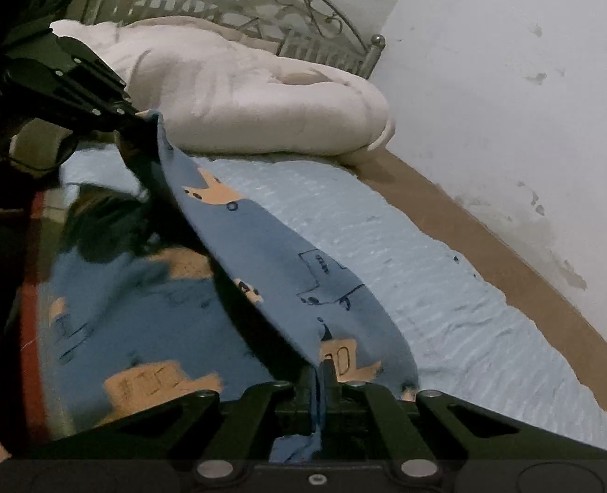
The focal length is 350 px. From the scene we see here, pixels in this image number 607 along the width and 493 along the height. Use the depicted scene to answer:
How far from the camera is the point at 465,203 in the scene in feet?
4.74

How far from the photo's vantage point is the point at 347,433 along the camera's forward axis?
0.09m

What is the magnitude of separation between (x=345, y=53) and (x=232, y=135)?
4.713 ft

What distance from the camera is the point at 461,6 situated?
4.399ft

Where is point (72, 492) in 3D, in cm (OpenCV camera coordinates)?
(-4.1, 4.0, 3.8)

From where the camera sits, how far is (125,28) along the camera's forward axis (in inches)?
35.32

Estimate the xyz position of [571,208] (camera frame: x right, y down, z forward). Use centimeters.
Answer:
(103.9, -18.1, 106.1)

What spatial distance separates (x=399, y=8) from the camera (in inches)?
64.38

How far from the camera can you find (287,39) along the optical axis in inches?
59.08

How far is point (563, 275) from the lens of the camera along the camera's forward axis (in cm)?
108.7

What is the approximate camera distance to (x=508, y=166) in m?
1.27

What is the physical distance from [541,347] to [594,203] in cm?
94.5

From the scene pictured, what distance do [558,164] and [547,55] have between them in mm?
511

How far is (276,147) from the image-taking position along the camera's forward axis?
72.9cm

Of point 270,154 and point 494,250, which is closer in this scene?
point 270,154

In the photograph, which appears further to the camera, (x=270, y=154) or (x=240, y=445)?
(x=270, y=154)

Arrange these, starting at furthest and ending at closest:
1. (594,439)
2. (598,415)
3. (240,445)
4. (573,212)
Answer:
1. (573,212)
2. (598,415)
3. (594,439)
4. (240,445)

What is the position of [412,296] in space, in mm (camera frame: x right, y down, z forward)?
(152, 68, 465)

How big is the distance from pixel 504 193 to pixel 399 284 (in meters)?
1.12

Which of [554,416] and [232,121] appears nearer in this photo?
[554,416]

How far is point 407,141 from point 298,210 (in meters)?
1.33

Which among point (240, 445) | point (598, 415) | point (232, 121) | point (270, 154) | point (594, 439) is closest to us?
point (240, 445)

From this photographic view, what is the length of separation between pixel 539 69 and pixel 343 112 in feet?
3.41
